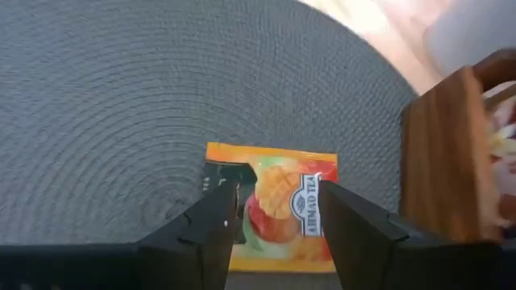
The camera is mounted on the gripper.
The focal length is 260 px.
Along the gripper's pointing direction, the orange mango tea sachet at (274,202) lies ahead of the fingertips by 0.024 m.
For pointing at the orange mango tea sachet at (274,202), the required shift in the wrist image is down.
